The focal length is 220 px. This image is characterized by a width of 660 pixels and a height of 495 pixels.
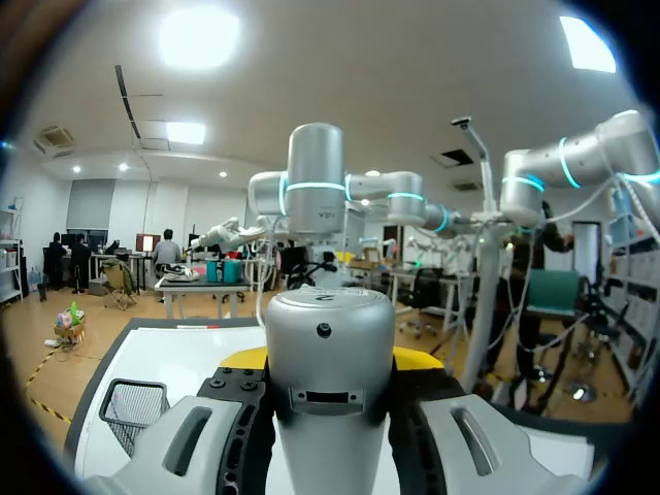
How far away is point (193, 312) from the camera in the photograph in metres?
2.55

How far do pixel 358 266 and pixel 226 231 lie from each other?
3.46m

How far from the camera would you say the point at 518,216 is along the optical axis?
0.39 meters

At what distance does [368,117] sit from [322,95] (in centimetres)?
63.2

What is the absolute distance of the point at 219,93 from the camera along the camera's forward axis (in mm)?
1626

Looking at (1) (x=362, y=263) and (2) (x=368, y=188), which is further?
(1) (x=362, y=263)

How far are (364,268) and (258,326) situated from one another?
13.015ft

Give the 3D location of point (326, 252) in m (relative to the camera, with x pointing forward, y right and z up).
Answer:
(0.342, -0.014, 0.005)

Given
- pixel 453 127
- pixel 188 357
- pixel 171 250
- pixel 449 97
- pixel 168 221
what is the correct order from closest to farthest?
1. pixel 188 357
2. pixel 449 97
3. pixel 453 127
4. pixel 171 250
5. pixel 168 221

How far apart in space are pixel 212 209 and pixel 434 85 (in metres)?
4.64

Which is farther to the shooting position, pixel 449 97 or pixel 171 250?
pixel 171 250

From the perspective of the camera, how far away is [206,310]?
2.74 m

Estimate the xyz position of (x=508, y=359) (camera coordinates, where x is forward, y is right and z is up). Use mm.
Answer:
(1649, 1934, -1162)

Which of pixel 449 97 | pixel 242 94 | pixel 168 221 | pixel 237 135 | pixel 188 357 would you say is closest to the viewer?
pixel 188 357

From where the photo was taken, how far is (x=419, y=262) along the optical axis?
11.538ft

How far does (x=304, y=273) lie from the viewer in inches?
13.35

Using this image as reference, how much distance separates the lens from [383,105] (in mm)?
1933

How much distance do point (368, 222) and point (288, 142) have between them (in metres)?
3.46

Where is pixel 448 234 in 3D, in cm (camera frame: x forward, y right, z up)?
(88.9, 50.7, 9.3)

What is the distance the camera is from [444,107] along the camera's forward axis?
1.71m

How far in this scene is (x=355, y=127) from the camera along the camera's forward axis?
8.050 ft

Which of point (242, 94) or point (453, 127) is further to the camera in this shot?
point (453, 127)

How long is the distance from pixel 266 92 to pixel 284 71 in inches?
15.15
